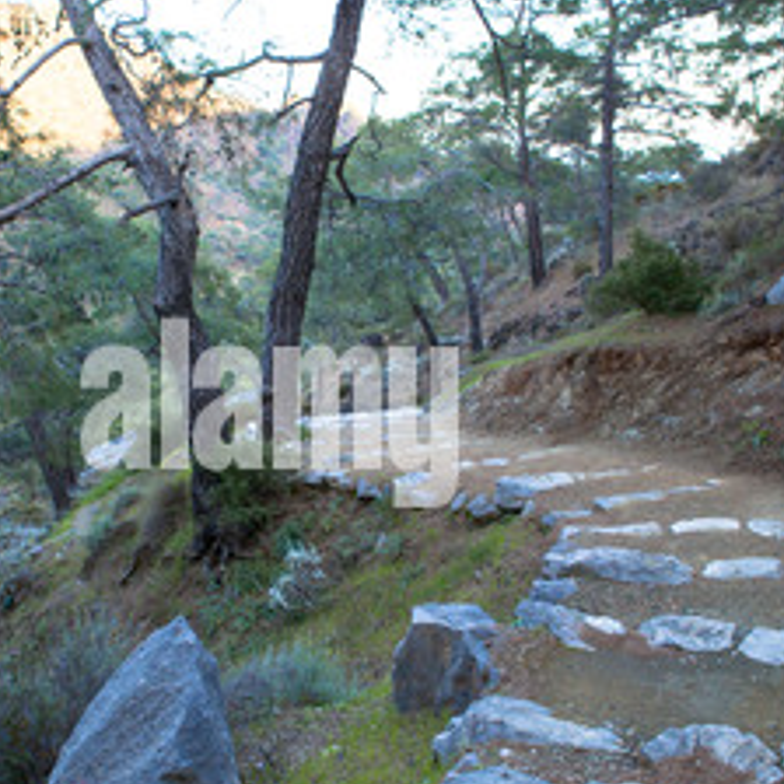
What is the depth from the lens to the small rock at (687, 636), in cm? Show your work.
Opposite edges: (639, 627), (734, 639)
Physical size across the line of sight ≈ 38.9 cm
Size in the image = sqrt((734 - 639)^2 + (639 - 627)^2) = 96 px
Focal length ≈ 870 px
Depth = focal length * physical size / size in the image = 870 * 38.9 / 96 = 352.5 cm
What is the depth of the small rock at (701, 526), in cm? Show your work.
Opposite edges: (670, 527), (740, 524)
Physical size across the line of sight ≈ 38.0 cm
Size in the image = sqrt((740 - 670)^2 + (527 - 524)^2) = 70 px
Depth = focal length * physical size / size in the image = 870 * 38.0 / 70 = 472.3 cm
